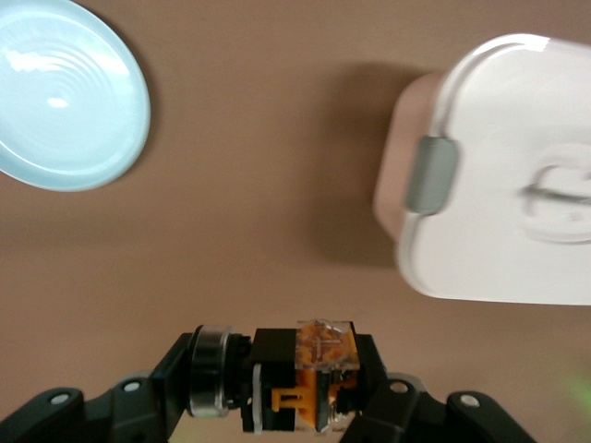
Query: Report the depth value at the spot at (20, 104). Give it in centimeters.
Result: 35.9cm.
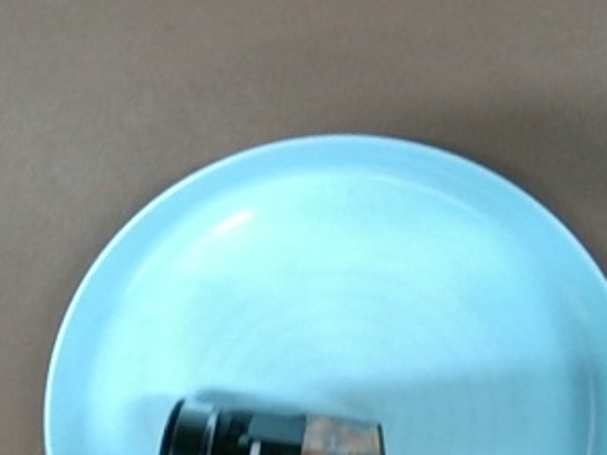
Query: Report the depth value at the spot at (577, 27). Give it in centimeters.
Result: 24.7cm.
